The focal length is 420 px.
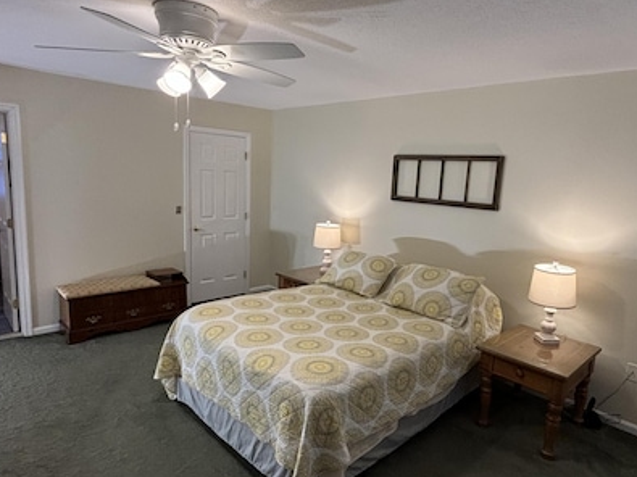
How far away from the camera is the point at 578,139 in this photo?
2.67 metres

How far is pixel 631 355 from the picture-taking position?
2488mm

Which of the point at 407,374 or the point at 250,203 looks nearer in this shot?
the point at 407,374

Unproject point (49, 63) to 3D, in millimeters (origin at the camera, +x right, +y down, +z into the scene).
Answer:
(-2066, -1366, 3536)

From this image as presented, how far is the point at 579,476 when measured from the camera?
215cm

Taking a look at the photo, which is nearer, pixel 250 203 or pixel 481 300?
pixel 481 300

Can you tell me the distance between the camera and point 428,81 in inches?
126

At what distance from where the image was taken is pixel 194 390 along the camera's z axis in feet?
8.89

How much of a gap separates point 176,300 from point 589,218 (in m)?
3.75

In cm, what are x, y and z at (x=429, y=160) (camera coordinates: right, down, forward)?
(98, -67, 353)

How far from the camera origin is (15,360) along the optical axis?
3.56m

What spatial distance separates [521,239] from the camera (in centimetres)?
300

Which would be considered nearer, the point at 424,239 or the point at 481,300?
the point at 481,300

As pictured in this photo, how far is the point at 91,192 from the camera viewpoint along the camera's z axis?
417cm

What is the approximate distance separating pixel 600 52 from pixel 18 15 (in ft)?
10.4

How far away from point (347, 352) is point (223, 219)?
3.14 m

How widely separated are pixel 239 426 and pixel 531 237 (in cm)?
233

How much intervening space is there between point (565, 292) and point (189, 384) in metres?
2.39

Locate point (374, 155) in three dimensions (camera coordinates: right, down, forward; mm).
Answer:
(572, -801, 4011)

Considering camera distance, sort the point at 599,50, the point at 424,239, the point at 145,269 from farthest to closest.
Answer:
the point at 145,269, the point at 424,239, the point at 599,50

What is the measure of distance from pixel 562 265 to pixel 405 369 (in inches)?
54.2

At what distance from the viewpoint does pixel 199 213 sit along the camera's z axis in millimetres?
4869

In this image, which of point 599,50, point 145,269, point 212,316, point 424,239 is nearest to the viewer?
point 599,50
